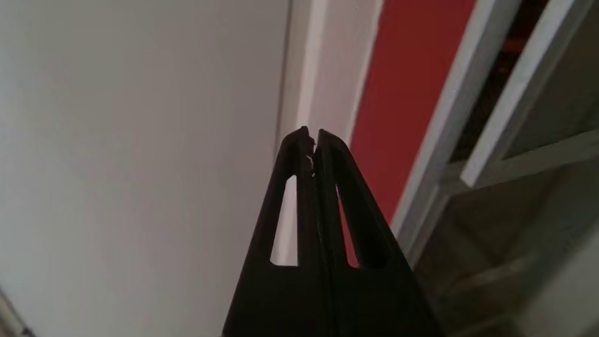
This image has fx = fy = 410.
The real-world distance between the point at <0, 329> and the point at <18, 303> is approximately 5.7 cm.
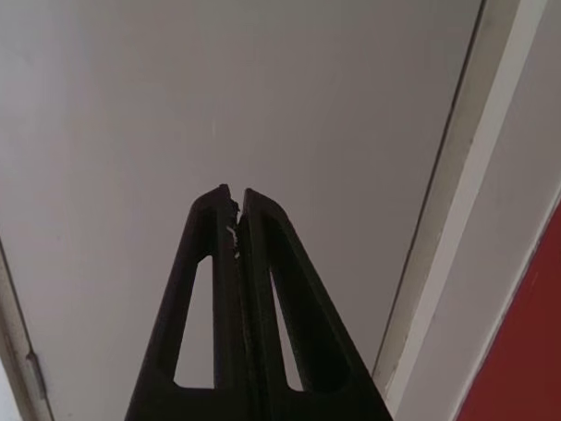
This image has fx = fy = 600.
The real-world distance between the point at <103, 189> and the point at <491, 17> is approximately 41.8 cm.
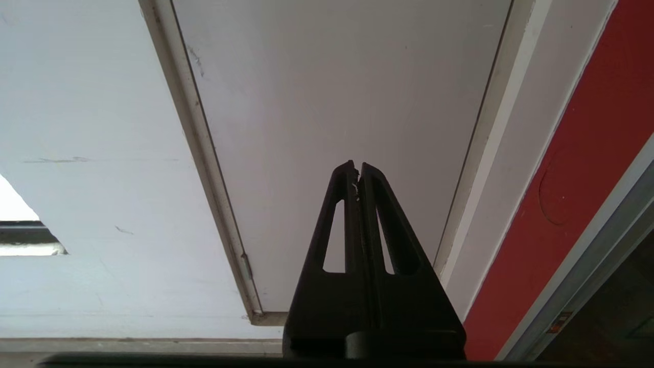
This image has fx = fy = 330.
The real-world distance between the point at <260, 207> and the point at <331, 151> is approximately 22.1 cm.
